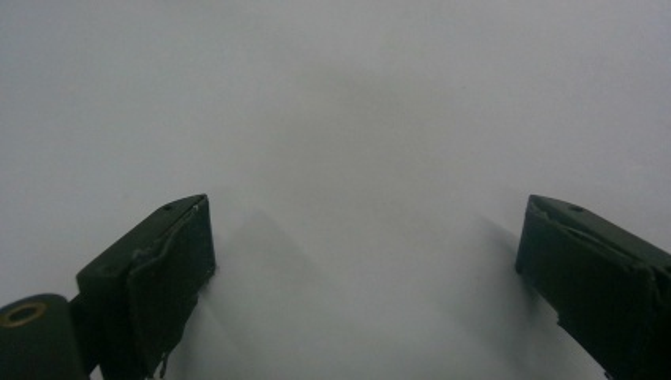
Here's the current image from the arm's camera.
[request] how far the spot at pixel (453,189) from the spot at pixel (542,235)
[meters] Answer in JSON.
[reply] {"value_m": 0.045}
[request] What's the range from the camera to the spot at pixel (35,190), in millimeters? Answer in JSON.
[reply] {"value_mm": 118}
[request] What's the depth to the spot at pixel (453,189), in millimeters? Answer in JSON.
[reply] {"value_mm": 119}
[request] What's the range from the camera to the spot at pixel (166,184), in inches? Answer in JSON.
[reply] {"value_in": 4.6}
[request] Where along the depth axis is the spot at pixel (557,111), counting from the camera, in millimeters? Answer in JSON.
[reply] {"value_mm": 129}
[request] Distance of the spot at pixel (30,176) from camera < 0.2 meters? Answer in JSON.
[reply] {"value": true}
